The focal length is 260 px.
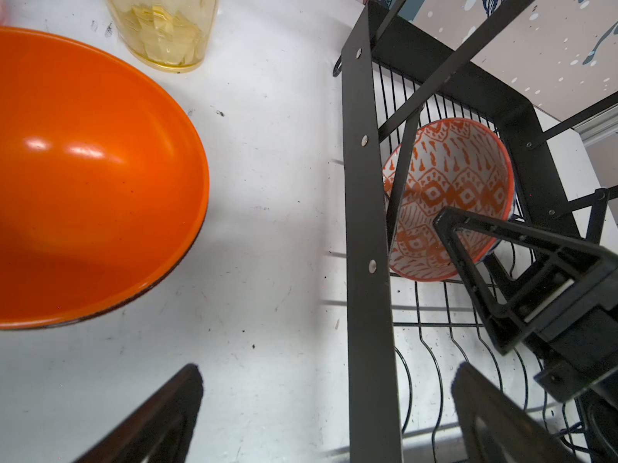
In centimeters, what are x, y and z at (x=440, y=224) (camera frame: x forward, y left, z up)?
(16.6, -8.7, 0.4)

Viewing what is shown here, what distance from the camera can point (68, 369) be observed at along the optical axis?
147 millimetres

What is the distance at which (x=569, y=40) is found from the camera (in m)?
0.44

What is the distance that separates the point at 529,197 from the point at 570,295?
283 millimetres

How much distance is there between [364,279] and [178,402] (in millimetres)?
119

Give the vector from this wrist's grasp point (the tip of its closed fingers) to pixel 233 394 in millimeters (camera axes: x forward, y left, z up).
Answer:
(75, 53, -47)

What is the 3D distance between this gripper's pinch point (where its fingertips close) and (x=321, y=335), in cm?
11.0

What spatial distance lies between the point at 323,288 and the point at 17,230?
0.18 m

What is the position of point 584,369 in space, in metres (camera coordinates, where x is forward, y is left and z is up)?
(0.112, -0.127, -0.059)

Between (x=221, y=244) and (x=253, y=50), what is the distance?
193mm

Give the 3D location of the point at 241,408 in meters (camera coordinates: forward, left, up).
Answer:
(0.169, 0.042, -0.104)

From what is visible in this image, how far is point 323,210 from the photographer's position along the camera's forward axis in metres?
0.24

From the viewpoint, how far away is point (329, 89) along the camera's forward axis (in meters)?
0.29

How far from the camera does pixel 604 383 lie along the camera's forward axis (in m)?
0.12

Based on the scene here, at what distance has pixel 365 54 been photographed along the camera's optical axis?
22.1 cm

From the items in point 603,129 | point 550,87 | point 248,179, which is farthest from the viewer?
point 603,129

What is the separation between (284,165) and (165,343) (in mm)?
153

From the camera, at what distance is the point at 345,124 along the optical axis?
0.24 m

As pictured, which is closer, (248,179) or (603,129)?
(248,179)

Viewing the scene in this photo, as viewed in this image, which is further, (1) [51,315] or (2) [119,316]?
(2) [119,316]

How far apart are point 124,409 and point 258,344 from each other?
76 mm

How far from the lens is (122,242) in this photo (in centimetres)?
15.1

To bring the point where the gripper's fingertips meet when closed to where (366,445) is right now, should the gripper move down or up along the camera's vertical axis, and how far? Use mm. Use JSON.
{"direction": "down", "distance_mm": 64}

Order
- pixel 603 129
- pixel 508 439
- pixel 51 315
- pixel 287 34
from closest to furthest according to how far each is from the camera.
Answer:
pixel 508 439 < pixel 51 315 < pixel 287 34 < pixel 603 129

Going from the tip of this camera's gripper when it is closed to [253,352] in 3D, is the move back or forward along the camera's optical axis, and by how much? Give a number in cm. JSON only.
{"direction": "forward", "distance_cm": 8.7}

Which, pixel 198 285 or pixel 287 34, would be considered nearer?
pixel 198 285

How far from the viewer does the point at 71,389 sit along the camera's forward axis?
0.14 metres
